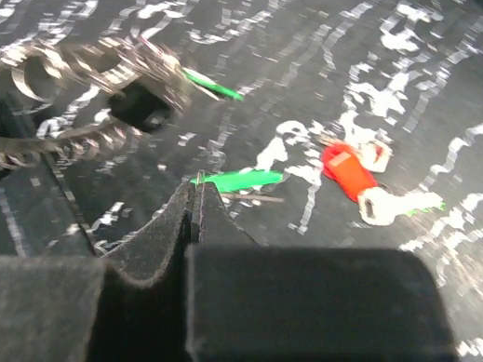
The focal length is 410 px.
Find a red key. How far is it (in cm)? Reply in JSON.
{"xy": [343, 170], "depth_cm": 30.1}
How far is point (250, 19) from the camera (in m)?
0.383
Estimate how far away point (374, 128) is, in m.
0.310
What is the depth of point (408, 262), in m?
0.034
